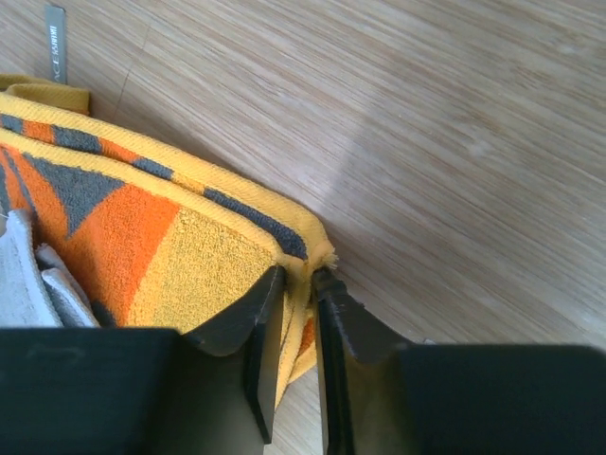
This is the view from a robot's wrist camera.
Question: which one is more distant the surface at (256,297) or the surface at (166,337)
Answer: surface at (256,297)

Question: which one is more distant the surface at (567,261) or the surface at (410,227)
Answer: surface at (410,227)

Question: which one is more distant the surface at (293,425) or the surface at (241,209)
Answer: surface at (293,425)

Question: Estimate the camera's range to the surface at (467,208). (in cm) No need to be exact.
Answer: 12

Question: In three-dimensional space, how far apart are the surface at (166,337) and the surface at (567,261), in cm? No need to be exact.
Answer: 12

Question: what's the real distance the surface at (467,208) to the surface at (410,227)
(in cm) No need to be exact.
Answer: 2

